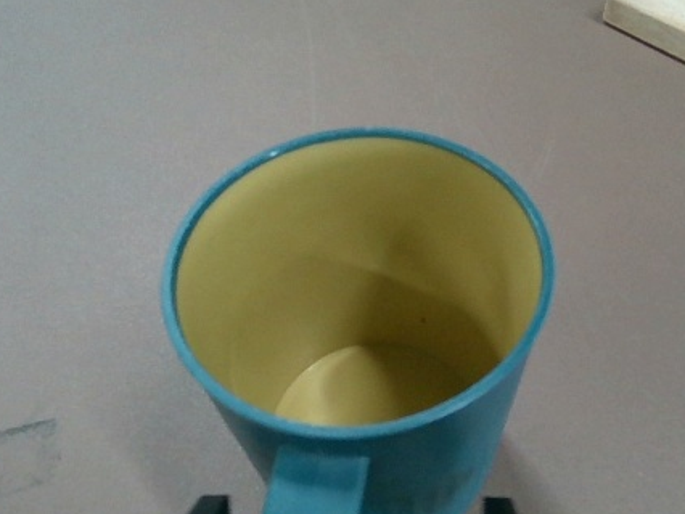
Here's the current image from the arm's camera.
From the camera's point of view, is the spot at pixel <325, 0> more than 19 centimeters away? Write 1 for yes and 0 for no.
1
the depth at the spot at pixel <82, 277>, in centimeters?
26.3 centimeters
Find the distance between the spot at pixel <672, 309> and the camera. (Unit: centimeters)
22.7 centimeters
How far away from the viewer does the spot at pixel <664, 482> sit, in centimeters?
18.5 centimeters
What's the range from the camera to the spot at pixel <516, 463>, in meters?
0.195 meters
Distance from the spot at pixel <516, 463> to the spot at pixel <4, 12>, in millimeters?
402 millimeters
